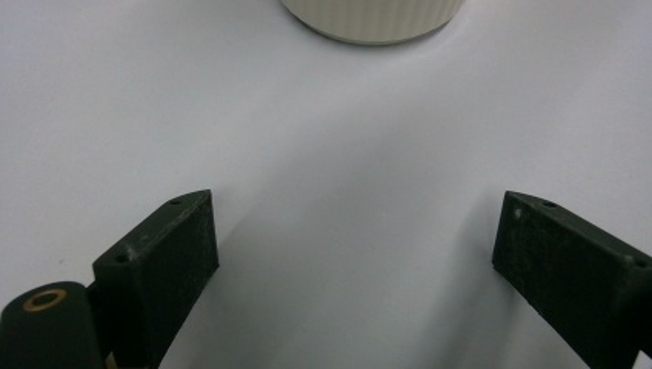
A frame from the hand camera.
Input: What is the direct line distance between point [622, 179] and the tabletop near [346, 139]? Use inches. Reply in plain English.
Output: A string stretched from point [622, 179] to the tabletop near [346, 139] would measure 3.6 inches.
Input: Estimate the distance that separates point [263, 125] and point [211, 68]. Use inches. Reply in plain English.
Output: The estimated distance from point [211, 68] to point [263, 125] is 1.4 inches.
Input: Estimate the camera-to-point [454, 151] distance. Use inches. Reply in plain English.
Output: The z-distance from the camera to point [454, 151] is 4.5 inches.
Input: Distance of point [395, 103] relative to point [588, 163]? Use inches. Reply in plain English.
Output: Taking depth into account, point [588, 163] and point [395, 103] are 2.7 inches apart.
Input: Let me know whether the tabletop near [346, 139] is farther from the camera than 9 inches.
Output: no
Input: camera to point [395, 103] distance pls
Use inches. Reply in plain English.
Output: The z-distance from the camera to point [395, 103] is 4.8 inches.
